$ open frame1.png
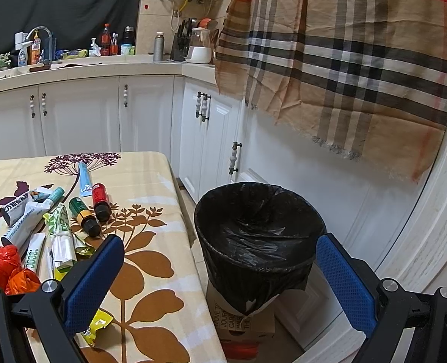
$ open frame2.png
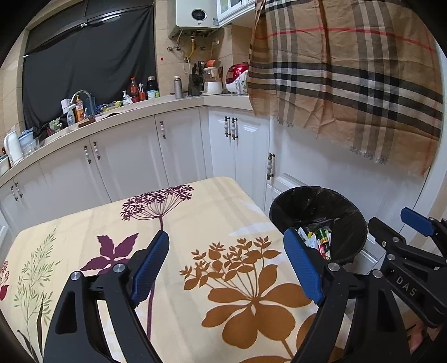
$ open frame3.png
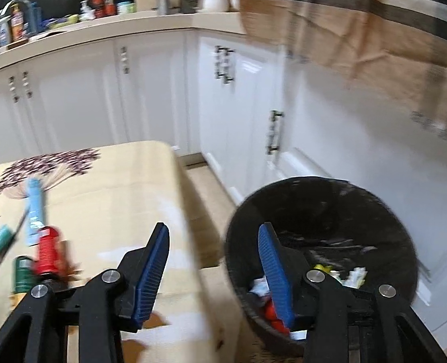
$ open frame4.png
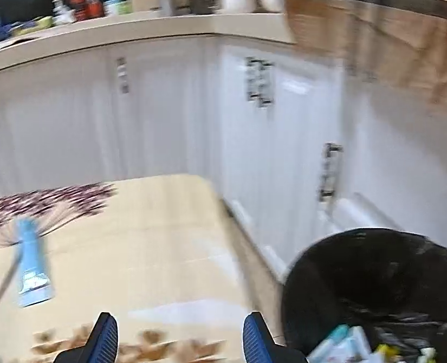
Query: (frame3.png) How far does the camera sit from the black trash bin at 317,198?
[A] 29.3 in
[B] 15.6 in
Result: B
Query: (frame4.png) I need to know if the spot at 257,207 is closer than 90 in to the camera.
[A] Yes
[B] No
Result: A
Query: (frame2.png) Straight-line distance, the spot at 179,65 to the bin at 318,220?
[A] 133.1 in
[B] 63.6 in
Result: B
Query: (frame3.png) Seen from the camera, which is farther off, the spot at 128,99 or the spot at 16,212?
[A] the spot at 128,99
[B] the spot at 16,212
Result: A
